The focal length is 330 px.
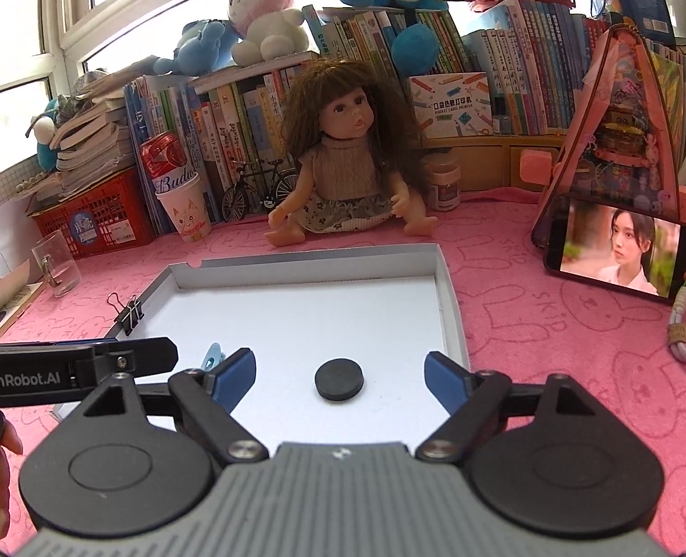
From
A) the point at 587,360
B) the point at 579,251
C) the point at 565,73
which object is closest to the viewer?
the point at 587,360

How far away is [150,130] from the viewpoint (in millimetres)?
463

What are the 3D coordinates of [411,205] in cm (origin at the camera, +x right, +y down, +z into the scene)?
(8.4, -8.9, 39.1)

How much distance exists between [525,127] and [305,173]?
347 mm

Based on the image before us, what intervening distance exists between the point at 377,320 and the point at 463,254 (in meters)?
0.138

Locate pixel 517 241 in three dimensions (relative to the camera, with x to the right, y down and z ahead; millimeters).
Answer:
(202, -42, 346)

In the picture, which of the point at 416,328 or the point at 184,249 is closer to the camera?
the point at 416,328

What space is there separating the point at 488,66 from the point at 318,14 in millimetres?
279

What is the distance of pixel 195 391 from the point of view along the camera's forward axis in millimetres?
77

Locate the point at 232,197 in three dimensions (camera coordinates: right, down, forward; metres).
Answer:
(-0.191, -0.139, 0.539)

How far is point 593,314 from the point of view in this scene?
0.745 ft

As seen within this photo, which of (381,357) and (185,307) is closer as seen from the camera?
(381,357)

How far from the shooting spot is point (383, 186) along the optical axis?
0.407m

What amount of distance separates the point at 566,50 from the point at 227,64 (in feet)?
1.932

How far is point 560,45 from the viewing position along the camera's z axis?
34.7 cm

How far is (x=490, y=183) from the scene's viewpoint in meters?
0.457

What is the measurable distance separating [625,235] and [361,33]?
1.531 feet

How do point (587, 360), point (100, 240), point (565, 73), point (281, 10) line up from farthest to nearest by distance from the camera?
point (100, 240) > point (281, 10) > point (565, 73) > point (587, 360)

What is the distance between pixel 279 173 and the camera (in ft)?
1.699

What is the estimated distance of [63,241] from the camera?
44.1 cm

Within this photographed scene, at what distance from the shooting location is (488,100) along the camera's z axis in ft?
1.324

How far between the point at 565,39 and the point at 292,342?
1.976 feet

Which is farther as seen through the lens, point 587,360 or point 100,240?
point 100,240
